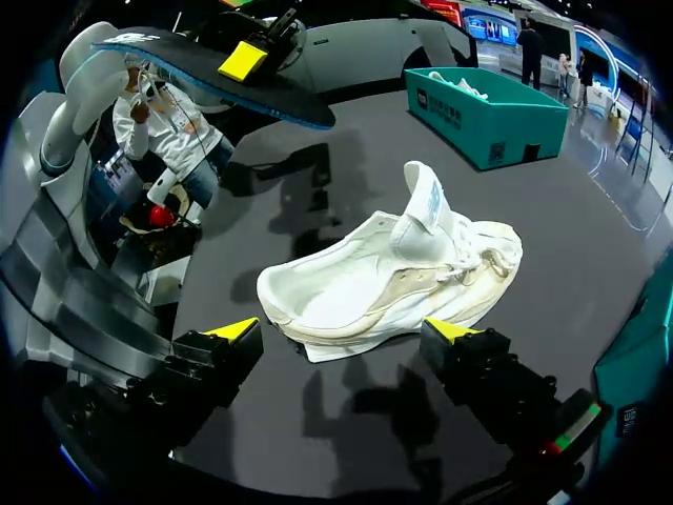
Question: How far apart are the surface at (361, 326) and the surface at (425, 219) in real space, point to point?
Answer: ~0.094 meters

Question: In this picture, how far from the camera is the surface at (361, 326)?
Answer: ~0.163 meters

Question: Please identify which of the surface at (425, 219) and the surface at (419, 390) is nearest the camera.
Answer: The surface at (425, 219)

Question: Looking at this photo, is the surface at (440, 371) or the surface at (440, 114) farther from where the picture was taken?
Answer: The surface at (440, 114)

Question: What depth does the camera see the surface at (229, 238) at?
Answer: ~0.399 meters

